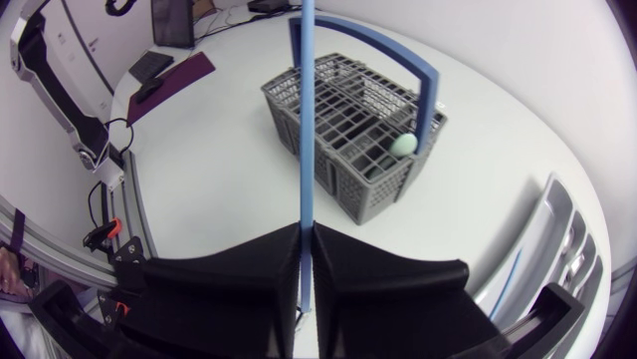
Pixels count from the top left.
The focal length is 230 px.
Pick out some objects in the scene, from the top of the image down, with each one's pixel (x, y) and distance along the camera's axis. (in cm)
1. black monitor: [172, 20]; 76.7 cm
2. black keyboard: [150, 64]; 76.2 cm
3. dark red desk mat: [185, 73]; 64.8 cm
4. black computer mouse: [150, 86]; 59.9 cm
5. gray cutlery basket: [359, 112]; 25.3 cm

